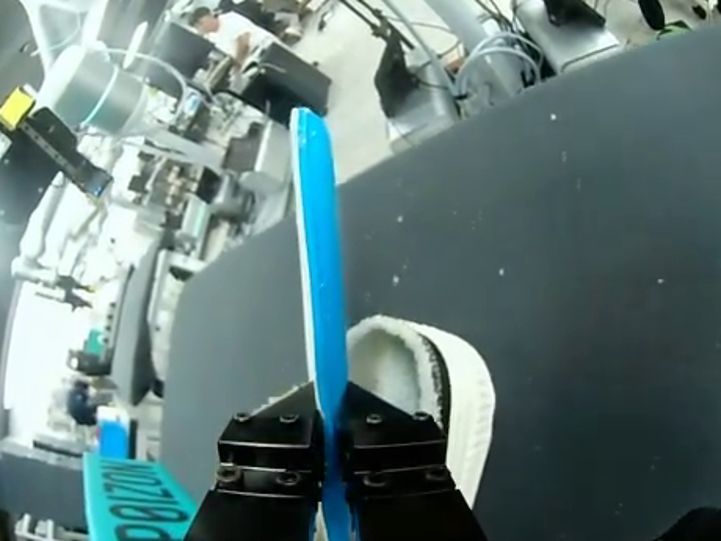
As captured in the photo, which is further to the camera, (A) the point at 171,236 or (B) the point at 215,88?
(B) the point at 215,88

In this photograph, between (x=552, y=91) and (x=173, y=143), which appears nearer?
(x=552, y=91)

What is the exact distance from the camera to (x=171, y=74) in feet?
5.27

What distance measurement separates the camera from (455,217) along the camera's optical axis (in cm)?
19.6

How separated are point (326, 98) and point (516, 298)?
2231 mm

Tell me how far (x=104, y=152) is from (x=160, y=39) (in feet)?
2.70

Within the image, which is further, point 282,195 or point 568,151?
point 282,195

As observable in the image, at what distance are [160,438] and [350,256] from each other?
553mm

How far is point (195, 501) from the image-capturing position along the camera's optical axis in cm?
32.9

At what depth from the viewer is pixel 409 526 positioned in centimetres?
5.2

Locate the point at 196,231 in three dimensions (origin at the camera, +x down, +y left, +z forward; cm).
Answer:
(-37.1, 153.4, 284.0)

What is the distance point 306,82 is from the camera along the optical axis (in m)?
1.91

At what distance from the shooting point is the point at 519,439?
0.422 ft

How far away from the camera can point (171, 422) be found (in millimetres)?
461

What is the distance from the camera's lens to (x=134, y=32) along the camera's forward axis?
121.77 inches

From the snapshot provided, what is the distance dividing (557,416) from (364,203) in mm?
206

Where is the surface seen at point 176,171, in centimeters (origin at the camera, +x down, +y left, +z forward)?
(-114.9, 210.2, 327.8)

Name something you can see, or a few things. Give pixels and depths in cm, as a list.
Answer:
- thin bright blue strip (320, 275): 9.3 cm
- shoe (423, 377): 11.8 cm
